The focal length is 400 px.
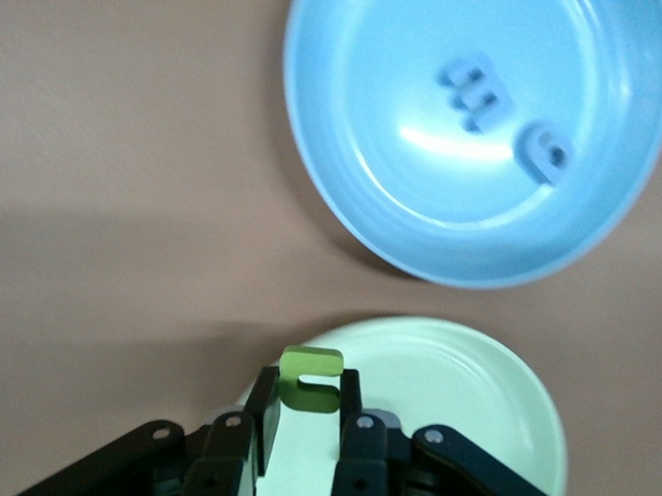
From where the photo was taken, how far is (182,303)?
201 mm

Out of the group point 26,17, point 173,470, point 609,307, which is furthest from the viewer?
point 609,307

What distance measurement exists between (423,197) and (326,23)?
0.094 m

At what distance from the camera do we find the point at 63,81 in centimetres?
17.9

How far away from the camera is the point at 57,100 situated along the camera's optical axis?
180mm

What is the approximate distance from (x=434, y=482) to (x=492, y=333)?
143 mm

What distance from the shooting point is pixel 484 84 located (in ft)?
0.665

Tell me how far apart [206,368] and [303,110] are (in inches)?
5.41

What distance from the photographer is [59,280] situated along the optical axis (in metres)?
0.191

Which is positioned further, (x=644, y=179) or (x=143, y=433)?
(x=644, y=179)

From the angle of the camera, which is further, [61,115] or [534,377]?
[534,377]

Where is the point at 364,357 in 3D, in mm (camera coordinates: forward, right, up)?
(210, 16, -55)

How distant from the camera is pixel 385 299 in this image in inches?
8.53

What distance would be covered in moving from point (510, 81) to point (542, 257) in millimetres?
94

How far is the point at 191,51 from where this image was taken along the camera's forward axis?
185mm

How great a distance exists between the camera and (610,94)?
21.2 cm

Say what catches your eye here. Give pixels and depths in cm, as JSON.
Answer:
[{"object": "leaf-green letter", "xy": [311, 361], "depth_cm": 15.7}]

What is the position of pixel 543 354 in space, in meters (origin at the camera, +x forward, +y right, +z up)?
(0.236, 0.124, -0.061)
